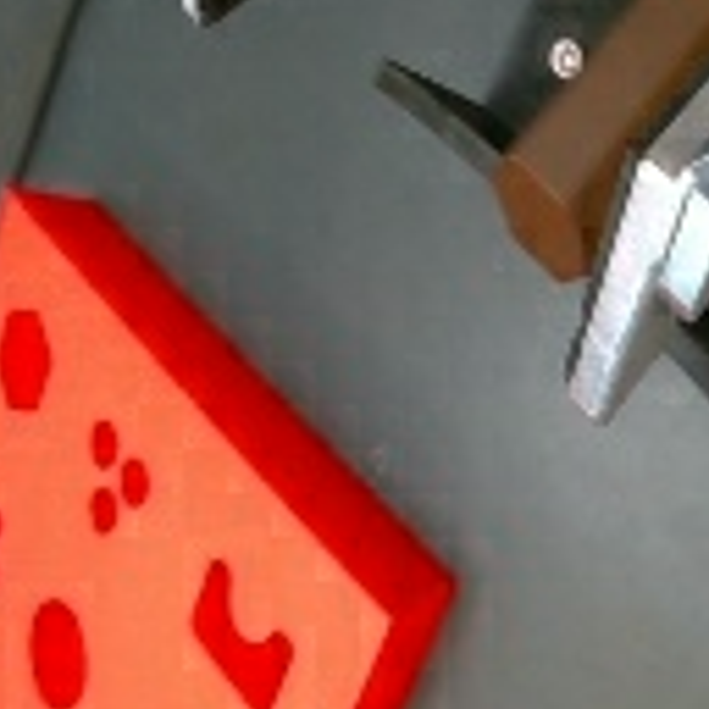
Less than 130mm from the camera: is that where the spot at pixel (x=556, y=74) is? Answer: No
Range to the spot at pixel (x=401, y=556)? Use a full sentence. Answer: Relative to the camera, the spot at pixel (x=401, y=556) sits at a depth of 313mm.
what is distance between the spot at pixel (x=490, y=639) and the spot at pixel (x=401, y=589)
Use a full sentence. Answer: In the real scene, the spot at pixel (x=490, y=639) and the spot at pixel (x=401, y=589) are separated by 41mm, point to point.
